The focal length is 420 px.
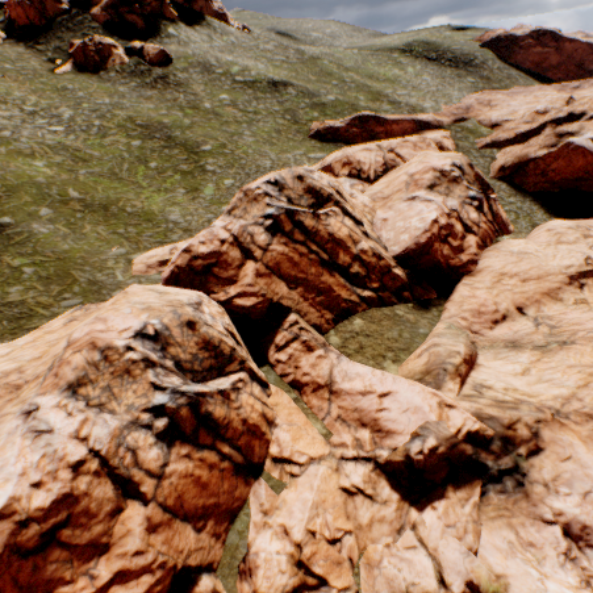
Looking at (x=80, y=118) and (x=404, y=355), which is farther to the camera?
(x=80, y=118)

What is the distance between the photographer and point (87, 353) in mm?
18561

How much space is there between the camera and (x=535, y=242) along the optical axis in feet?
116

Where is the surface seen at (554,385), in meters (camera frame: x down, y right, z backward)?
(5.00, 14.40, -22.25)

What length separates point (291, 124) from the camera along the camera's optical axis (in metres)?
55.3

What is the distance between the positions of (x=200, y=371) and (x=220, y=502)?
6.26m

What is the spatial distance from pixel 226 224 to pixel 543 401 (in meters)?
22.4

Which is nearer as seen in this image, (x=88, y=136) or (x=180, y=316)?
(x=180, y=316)

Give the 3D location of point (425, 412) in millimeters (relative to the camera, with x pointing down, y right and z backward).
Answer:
(6125, 6817, -21271)

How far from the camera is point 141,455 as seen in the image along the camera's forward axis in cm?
1630

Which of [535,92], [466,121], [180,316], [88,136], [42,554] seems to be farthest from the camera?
[535,92]

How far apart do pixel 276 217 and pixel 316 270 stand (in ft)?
14.4

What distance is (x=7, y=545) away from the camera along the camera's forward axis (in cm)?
1293

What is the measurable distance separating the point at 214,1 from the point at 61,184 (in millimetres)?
56633

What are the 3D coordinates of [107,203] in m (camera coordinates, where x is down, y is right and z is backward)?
(-7.59, -15.74, -37.36)

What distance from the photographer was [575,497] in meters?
17.7

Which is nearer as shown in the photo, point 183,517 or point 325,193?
point 183,517

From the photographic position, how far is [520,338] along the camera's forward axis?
2687 centimetres

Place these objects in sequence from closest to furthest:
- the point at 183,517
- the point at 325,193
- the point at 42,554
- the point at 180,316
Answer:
the point at 42,554, the point at 183,517, the point at 180,316, the point at 325,193

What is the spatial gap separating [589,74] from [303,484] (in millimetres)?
90251

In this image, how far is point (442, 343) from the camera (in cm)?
2542

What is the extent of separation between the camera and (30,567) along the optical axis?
1337 cm

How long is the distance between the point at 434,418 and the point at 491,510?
4953 millimetres
